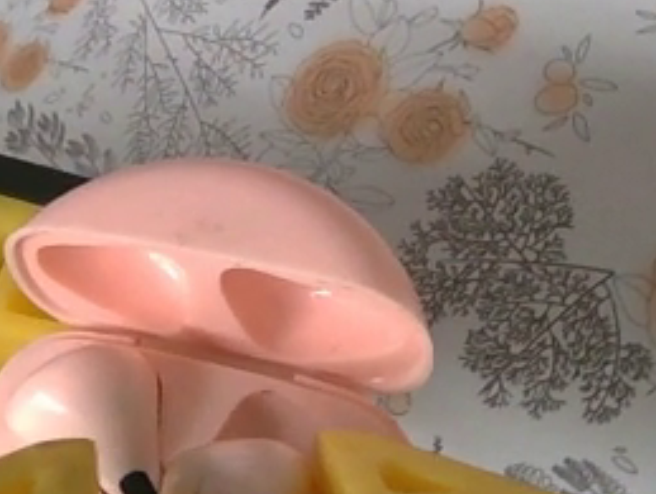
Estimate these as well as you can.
**Depth estimate for point (252,211), please. I need it in centimeters.**
10.2

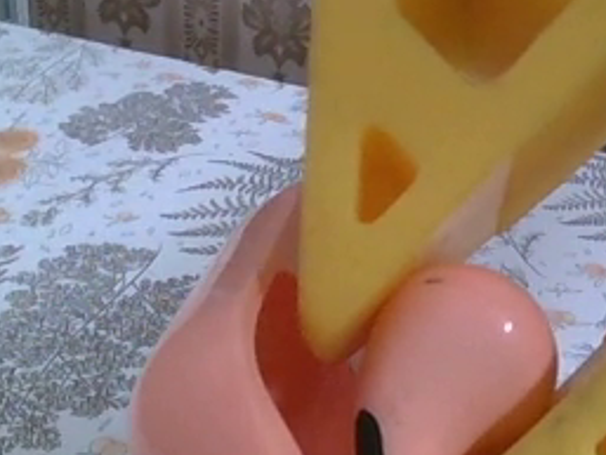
**Depth estimate for point (22,371), please. I need it in centimeters.**
41.7

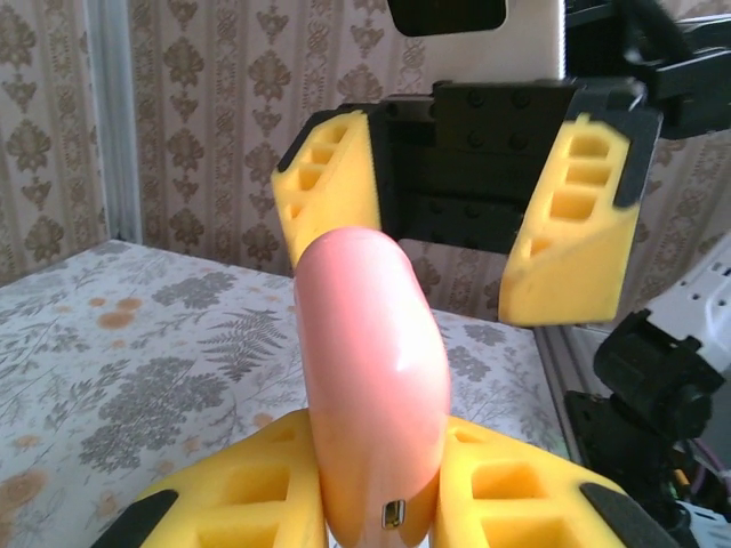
**Depth estimate for point (327,260), please. I need it in centimeters.**
7.0

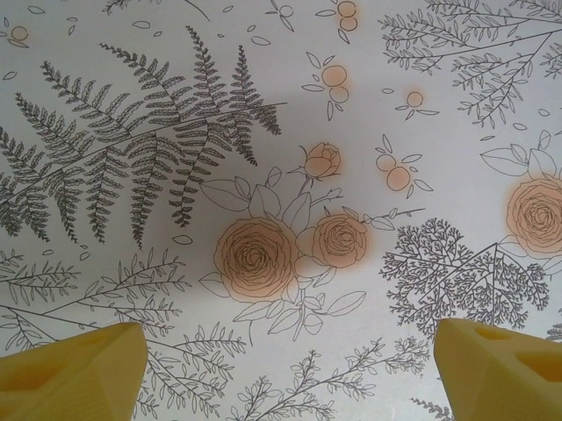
**Depth estimate for point (108,193), please. I need it in centimeters.**
16.3

